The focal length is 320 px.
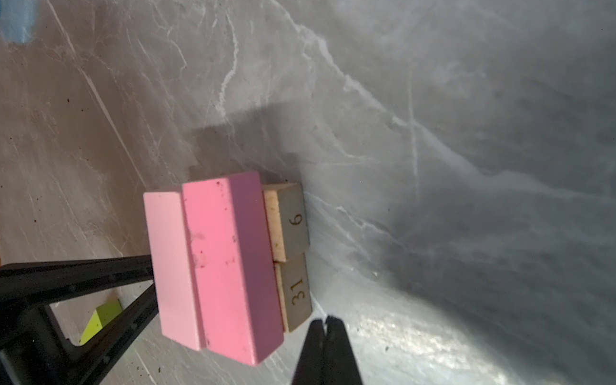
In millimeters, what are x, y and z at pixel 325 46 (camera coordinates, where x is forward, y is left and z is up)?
(108, -6, 48)

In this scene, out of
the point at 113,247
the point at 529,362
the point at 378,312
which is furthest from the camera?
the point at 113,247

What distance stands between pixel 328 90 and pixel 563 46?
0.068 metres

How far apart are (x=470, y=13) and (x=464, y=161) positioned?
38 millimetres

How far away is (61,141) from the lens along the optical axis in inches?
11.31

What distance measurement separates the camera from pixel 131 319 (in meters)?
0.171

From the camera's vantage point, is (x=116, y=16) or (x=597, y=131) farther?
(x=116, y=16)

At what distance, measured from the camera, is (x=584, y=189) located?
0.073 metres

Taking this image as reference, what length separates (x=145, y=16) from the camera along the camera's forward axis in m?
0.176

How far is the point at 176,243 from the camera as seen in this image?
0.133 meters

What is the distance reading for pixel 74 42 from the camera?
24.0 centimetres

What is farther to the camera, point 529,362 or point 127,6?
point 127,6

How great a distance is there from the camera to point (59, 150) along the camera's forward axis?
11.61 inches

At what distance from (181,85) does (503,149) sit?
0.492 feet

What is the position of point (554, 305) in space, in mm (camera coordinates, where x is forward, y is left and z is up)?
(82, -63, -27)

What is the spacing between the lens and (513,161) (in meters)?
0.080

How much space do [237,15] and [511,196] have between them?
0.398 ft

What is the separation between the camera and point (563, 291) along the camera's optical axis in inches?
3.16

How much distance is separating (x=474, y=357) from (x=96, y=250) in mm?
281

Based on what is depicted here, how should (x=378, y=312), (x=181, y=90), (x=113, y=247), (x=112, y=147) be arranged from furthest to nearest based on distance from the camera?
(x=113, y=247), (x=112, y=147), (x=181, y=90), (x=378, y=312)

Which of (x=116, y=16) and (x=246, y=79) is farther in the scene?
(x=116, y=16)

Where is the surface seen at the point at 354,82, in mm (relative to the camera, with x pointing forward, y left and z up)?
(104, -16, 35)

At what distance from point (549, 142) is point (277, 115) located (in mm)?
92
